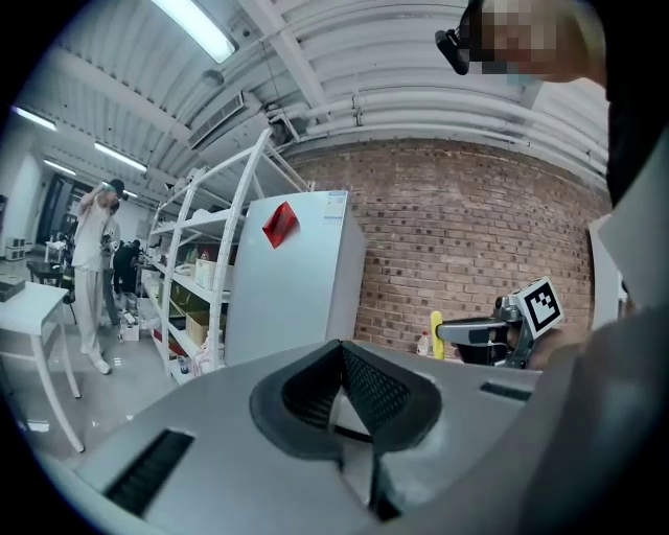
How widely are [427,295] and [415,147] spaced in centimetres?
124.7

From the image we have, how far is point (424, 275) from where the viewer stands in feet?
3.126

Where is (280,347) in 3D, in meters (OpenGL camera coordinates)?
(-0.205, -0.310, -0.541)

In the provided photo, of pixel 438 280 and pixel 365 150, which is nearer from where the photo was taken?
pixel 438 280

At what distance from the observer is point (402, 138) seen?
1.142 m

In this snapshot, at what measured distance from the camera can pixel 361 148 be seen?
50.68 inches

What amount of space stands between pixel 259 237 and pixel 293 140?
1468 mm

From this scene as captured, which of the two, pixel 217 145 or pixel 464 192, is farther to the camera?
pixel 217 145

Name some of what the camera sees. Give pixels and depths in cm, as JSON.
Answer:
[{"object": "screwdriver handle", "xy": [437, 320], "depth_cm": 21.9}]

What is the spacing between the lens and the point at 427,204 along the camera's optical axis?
1008 mm

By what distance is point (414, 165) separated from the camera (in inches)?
42.53

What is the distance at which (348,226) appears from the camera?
61.1cm

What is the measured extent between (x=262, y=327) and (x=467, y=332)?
2.141 feet

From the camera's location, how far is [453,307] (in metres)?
0.854

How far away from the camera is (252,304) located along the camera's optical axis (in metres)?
0.624

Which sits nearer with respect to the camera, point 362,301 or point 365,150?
point 362,301

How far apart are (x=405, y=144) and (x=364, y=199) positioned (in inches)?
26.89

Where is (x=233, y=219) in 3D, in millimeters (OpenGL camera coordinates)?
(-497, 228, -681)
